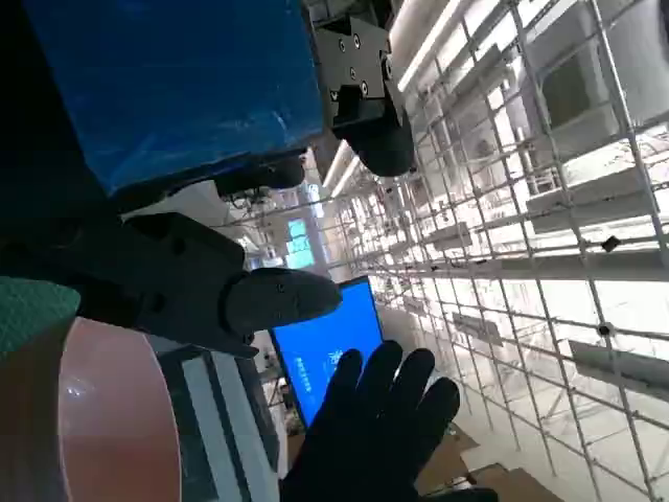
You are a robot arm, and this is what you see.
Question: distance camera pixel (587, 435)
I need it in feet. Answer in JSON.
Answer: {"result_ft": 12.3}

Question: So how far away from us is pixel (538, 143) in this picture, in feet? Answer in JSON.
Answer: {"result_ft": 11.3}

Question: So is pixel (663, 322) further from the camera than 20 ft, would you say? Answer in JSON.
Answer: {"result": false}

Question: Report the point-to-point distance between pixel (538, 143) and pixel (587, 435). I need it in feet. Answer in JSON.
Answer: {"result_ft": 8.9}

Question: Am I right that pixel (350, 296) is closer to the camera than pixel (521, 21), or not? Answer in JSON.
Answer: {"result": true}

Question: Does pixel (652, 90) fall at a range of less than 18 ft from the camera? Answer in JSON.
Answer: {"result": true}

